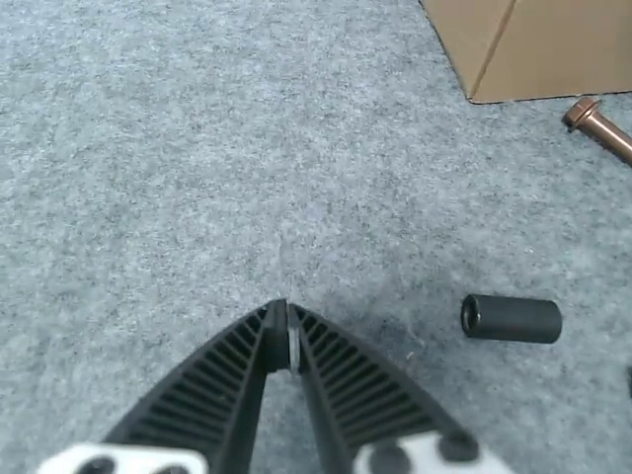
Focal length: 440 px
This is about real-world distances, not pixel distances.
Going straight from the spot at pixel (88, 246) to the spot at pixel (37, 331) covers 4cm.
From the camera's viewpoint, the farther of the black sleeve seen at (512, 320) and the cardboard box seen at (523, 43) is the cardboard box.
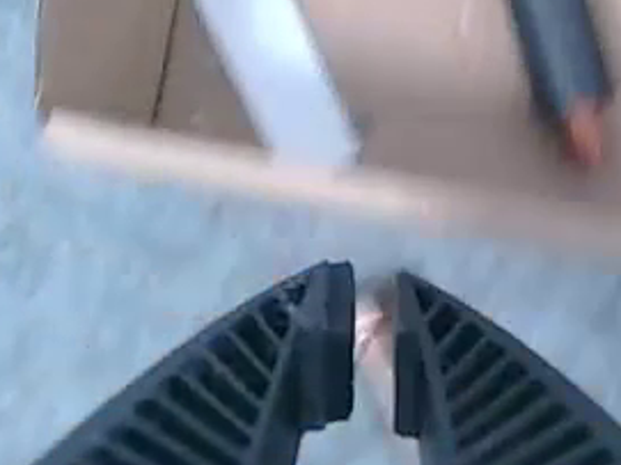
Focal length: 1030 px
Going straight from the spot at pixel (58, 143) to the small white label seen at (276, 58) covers 7cm.
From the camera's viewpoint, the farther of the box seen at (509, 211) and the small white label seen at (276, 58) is the small white label.
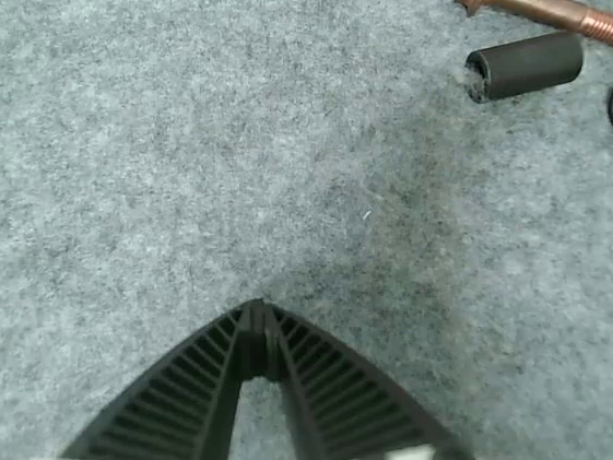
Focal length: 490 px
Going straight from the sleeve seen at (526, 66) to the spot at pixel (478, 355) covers 10cm.
